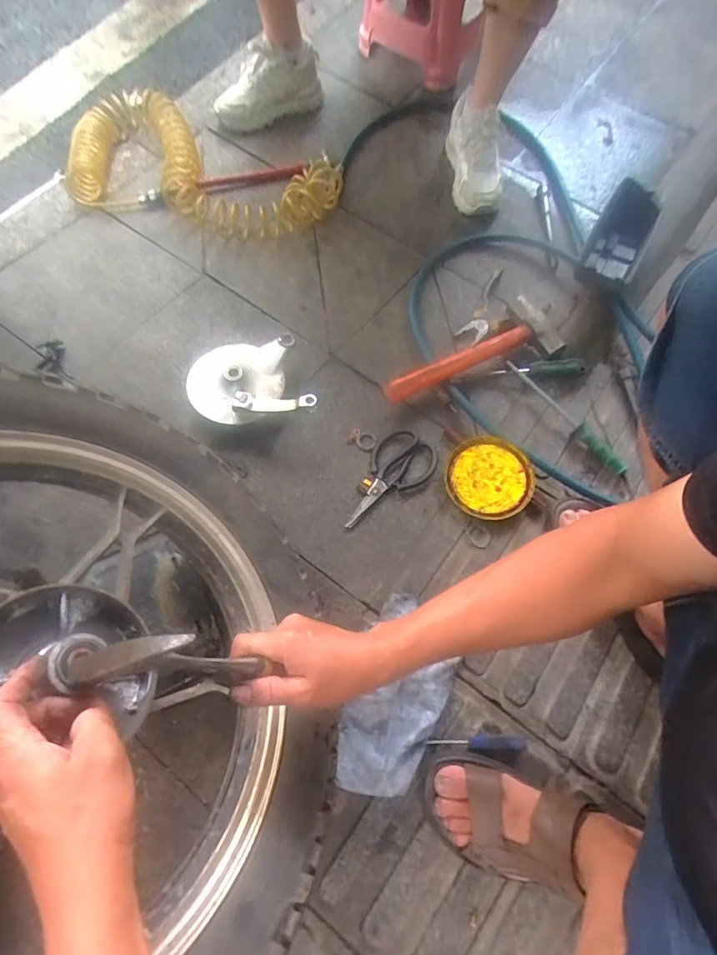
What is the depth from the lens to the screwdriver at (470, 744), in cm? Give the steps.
Edges: (426, 742), (525, 742)
Actual size across the view ~ 12.0 cm
Apparent size = 525 - 426 = 99 px
Focal length ~ 470 px
Distance = focal length * actual size / apparent size = 470 * 12.0 / 99 = 57.0 cm
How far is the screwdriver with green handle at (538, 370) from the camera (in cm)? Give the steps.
Edges: (491, 371), (586, 368)
Actual size across the view ~ 16.0 cm
Apparent size = sqrt((586 - 491)**2 + (371 - 368)**2) = 95 px
Distance = focal length * actual size / apparent size = 470 * 16.0 / 95 = 79.2 cm
